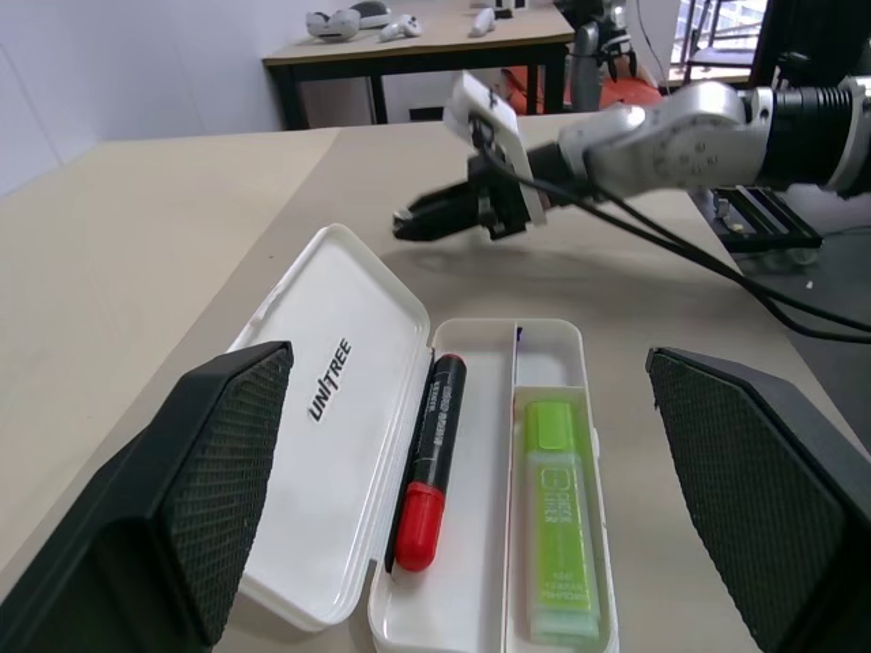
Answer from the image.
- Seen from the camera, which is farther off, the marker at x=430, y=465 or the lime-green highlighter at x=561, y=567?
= marker
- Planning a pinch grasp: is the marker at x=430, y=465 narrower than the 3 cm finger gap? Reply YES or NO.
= YES
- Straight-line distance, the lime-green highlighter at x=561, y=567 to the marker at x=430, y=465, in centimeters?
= 7
